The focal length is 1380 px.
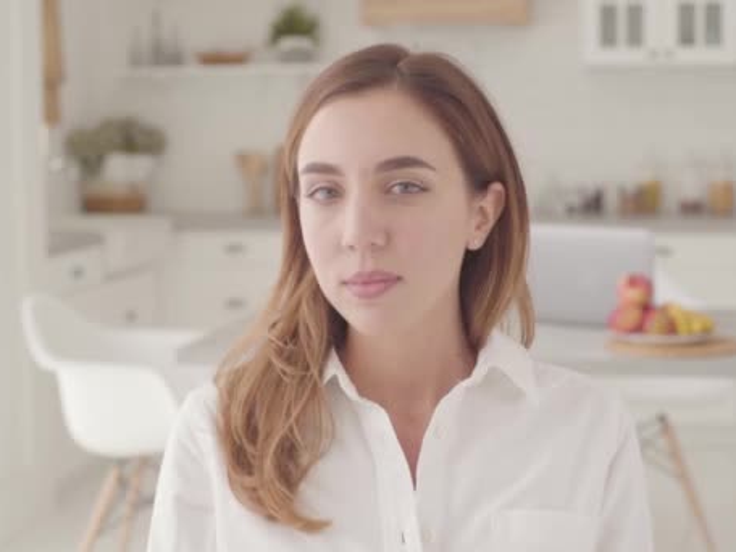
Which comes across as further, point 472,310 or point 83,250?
point 83,250

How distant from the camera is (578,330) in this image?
3.19 metres

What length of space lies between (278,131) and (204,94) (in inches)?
15.3

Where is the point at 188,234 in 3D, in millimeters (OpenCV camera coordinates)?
(-751, -172, 5760)

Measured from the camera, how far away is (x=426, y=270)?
1425 millimetres

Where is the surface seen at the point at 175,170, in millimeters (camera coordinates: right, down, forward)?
(-906, -496, 6483)

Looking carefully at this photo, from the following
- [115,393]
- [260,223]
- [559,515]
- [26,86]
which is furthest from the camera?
[260,223]

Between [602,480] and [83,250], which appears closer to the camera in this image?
[602,480]

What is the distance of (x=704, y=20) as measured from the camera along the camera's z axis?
5.73 m

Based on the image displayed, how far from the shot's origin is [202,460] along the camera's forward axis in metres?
1.50

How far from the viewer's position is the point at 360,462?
149 centimetres

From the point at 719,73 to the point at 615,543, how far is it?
4.86 metres

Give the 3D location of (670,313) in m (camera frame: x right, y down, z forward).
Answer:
(0.64, 0.08, 2.92)

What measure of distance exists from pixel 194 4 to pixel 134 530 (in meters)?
2.92

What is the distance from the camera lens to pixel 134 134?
19.5 feet

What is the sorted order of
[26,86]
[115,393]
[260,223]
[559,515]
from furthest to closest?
1. [260,223]
2. [26,86]
3. [115,393]
4. [559,515]

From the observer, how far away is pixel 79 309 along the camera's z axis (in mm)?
4729

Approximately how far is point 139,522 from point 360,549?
3.00 m

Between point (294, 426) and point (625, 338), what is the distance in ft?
5.11

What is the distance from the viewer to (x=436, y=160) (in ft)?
4.75

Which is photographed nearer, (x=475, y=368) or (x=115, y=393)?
(x=475, y=368)

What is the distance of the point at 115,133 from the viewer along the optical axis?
5.79 metres

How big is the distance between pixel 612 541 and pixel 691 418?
4150 mm
